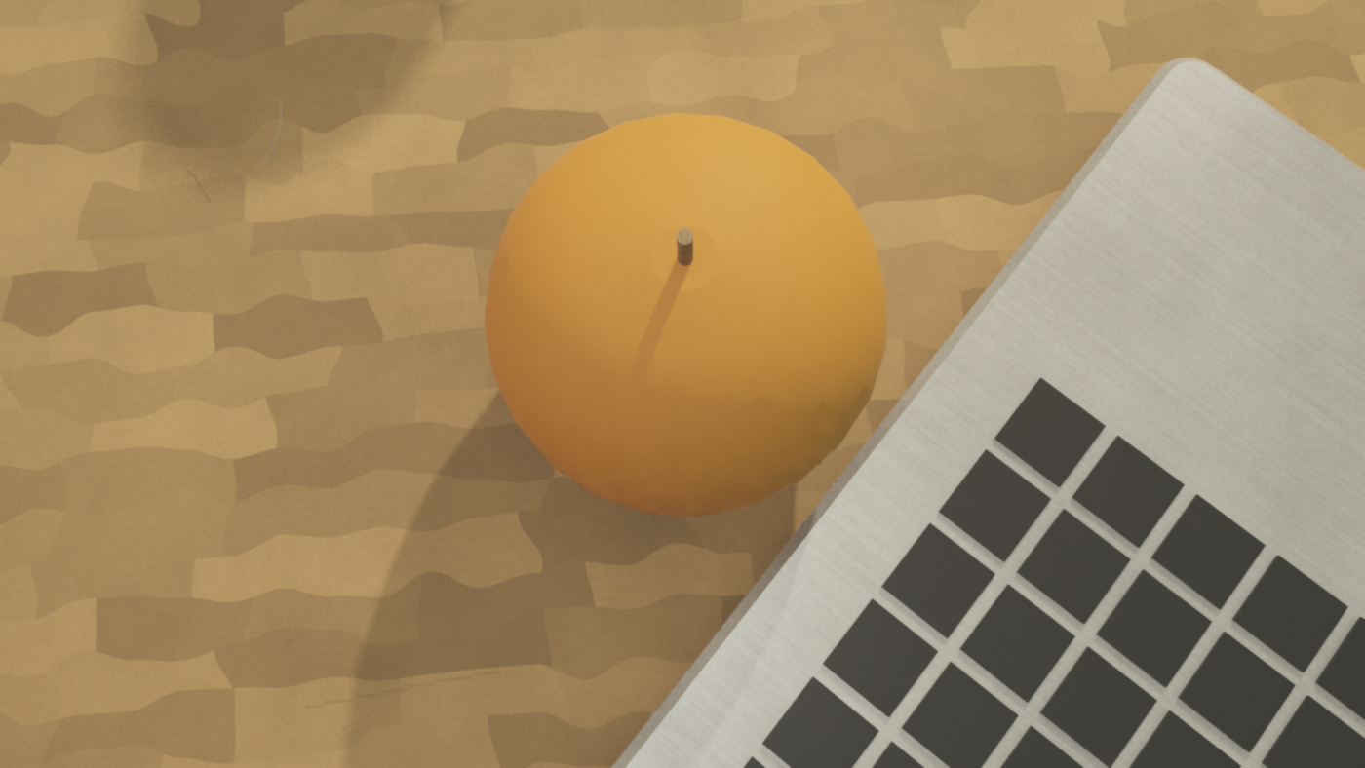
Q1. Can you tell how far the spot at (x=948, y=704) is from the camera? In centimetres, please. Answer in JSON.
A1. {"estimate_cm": 22}

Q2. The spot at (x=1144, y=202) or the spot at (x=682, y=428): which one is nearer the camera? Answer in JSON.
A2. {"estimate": "spot at (x=682, y=428)"}

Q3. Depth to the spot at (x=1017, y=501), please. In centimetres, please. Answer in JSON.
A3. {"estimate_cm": 22}

